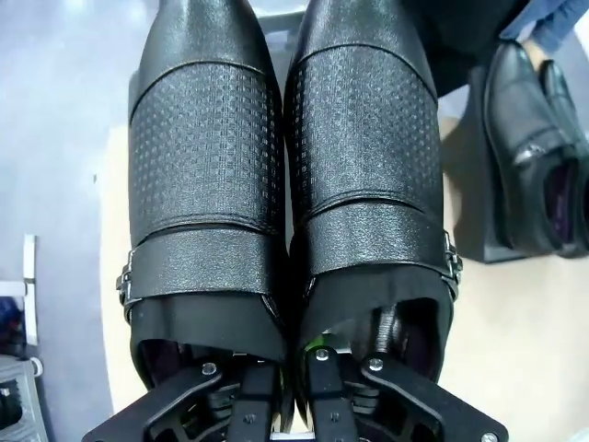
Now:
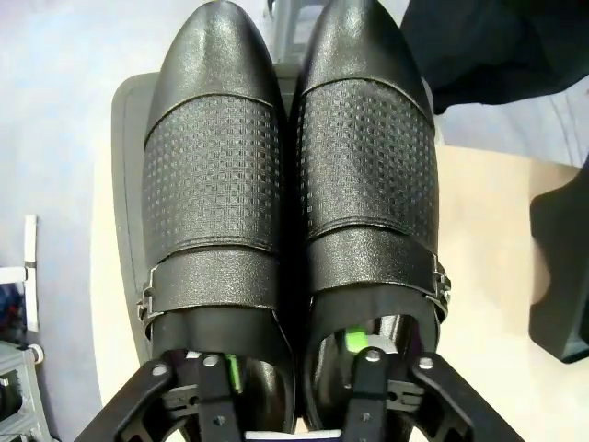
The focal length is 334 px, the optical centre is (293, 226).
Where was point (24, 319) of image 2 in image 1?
[23, 334]
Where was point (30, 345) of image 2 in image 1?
[30, 358]
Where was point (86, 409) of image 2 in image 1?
[85, 420]
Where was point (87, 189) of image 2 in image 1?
[84, 209]
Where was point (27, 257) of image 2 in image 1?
[26, 274]
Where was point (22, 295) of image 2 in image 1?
[22, 310]
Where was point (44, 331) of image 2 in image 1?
[43, 344]
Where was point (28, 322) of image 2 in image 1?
[27, 336]
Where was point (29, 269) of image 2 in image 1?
[29, 285]
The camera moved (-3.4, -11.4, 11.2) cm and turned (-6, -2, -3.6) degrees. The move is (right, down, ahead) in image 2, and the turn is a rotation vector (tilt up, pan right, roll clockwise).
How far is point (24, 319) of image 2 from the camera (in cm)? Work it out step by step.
Match in image 1: (23, 334)
Lens distortion: too large to triangulate
Depth: about 108.0 cm
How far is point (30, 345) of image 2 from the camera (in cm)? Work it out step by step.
Match in image 1: (30, 358)
Lens distortion: too large to triangulate
Depth: about 106.5 cm
